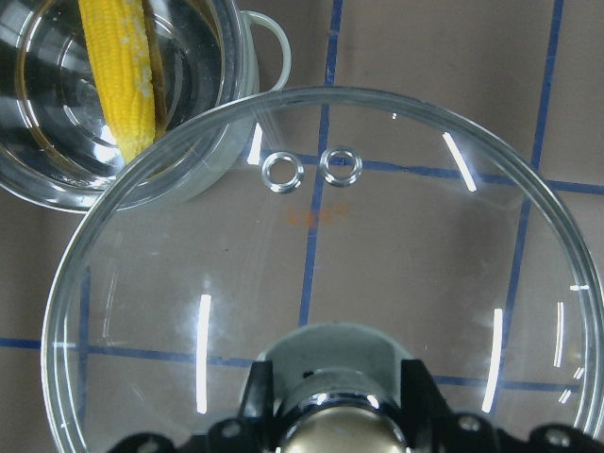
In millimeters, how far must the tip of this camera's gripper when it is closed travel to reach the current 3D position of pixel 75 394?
117

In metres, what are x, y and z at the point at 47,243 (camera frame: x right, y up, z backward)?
(-0.283, -0.018, -0.483)

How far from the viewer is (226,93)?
0.346 m

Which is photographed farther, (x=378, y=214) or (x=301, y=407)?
(x=378, y=214)

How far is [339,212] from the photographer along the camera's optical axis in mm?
464

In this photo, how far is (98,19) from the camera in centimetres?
36.7

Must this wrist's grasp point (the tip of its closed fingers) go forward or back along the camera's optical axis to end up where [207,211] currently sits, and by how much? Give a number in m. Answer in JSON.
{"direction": "forward", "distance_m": 0.218}

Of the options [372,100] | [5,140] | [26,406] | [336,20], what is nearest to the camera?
[372,100]

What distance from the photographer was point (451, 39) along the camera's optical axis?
0.471 meters

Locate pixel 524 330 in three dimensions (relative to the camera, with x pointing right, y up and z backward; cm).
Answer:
(25.8, -12.2, -51.4)

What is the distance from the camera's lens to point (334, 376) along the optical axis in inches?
5.52

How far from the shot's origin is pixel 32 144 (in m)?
0.379

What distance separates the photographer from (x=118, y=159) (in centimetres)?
42.1

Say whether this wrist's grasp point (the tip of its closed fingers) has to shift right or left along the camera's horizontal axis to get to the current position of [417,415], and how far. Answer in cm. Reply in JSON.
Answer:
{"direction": "right", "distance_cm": 2.3}

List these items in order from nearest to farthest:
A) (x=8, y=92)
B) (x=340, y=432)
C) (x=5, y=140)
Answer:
(x=340, y=432) < (x=5, y=140) < (x=8, y=92)

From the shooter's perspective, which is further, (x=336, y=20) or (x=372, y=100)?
(x=336, y=20)

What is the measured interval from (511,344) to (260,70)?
1.398ft

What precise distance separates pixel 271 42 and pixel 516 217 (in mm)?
332

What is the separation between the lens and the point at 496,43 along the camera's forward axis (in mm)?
473

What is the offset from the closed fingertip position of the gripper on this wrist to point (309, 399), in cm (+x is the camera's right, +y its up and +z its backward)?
(-1.0, 0.6, 2.9)

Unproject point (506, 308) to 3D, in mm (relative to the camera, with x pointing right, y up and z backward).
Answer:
(234, -94, -508)

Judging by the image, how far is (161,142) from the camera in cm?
17.5

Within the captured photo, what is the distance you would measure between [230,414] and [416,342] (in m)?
0.247

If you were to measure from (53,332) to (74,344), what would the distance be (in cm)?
1.2

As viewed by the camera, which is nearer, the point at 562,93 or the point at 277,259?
the point at 277,259

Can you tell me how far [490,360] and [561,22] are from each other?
0.387m

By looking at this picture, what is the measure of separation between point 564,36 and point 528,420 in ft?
1.448
